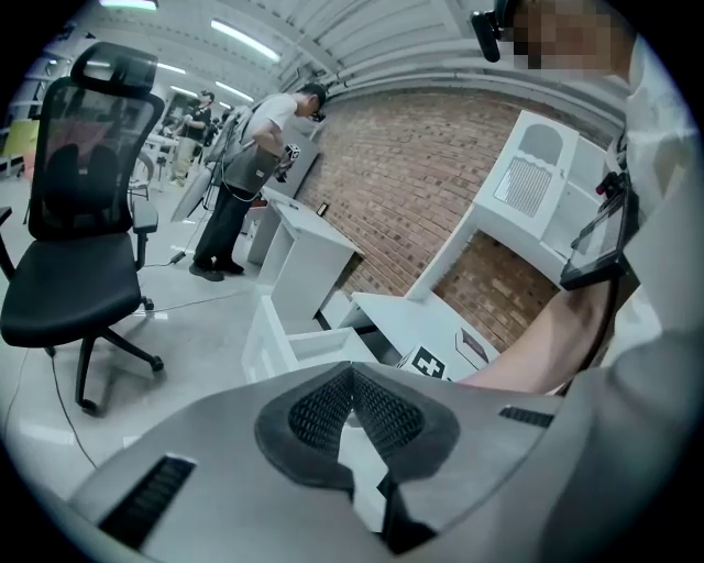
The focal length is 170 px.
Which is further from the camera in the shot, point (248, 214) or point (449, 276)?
point (248, 214)

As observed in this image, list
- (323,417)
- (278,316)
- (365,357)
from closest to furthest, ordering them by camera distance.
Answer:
1. (323,417)
2. (365,357)
3. (278,316)

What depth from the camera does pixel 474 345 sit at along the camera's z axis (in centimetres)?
58.3

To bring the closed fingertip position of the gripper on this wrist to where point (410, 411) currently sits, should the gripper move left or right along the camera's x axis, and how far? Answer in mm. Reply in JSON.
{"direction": "right", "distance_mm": 17}

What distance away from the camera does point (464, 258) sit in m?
0.83

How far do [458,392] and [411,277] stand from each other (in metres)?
1.04

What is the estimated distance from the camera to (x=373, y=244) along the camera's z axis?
125.3 centimetres

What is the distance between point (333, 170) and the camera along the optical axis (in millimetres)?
1709

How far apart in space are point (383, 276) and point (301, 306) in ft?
2.17

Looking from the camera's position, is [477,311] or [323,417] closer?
[323,417]

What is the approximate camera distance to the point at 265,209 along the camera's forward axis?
1.39 meters

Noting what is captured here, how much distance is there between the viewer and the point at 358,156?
1482mm

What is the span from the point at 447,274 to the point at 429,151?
0.95m

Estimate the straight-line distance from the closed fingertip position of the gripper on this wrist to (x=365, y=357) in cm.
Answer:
41.5

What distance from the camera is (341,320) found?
1.653ft

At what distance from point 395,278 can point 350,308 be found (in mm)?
701

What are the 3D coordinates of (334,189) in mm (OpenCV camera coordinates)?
(-173, -976, 1642)

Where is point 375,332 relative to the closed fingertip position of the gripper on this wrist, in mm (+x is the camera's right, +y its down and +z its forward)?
(101, 178, 607)

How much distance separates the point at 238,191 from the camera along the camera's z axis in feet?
2.97

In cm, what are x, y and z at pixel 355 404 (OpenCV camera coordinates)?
(0.3, 8.0, 9.4)

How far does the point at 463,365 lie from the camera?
46.8 centimetres

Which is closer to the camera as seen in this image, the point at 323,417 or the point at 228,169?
the point at 323,417

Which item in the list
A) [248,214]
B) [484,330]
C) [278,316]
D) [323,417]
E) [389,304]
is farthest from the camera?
[248,214]

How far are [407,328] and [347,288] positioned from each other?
93.1 cm

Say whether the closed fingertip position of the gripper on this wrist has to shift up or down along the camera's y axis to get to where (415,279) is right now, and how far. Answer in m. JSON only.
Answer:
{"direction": "up", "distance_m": 0.060}

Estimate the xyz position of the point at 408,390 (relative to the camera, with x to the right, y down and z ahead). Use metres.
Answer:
(0.027, 0.051, 0.067)

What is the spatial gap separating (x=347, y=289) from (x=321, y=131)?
8.477 feet
